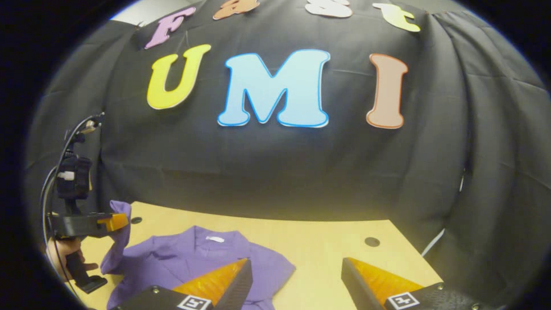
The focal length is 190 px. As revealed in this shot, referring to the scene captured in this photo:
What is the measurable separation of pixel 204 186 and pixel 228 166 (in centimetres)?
13.6

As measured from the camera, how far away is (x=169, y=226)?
518mm

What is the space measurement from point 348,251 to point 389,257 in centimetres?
12.6

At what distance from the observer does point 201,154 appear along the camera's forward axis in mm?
611

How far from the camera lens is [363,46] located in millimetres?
477

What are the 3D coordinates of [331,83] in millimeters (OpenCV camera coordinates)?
(165, -256, 509)

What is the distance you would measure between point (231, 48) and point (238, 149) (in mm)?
448

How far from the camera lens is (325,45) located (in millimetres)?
501

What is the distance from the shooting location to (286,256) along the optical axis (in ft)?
1.323

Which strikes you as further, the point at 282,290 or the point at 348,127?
the point at 348,127

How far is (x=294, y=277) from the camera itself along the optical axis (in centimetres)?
32.3

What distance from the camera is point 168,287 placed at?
0.721ft

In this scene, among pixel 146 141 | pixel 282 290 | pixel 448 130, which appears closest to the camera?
pixel 282 290

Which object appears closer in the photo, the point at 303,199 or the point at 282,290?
the point at 282,290

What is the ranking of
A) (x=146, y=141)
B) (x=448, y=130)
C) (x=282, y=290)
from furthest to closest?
(x=146, y=141) > (x=448, y=130) > (x=282, y=290)

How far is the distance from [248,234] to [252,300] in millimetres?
277

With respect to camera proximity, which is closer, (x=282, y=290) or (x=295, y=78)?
(x=282, y=290)

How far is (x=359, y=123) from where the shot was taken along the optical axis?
519 millimetres

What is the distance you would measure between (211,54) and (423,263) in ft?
3.522

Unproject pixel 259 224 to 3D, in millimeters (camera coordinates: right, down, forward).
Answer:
(-59, 258, 558)

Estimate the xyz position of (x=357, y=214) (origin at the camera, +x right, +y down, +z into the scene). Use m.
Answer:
(0.298, 0.239, 0.579)

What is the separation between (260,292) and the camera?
0.829 ft

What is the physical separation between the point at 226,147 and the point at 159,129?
1.059 feet
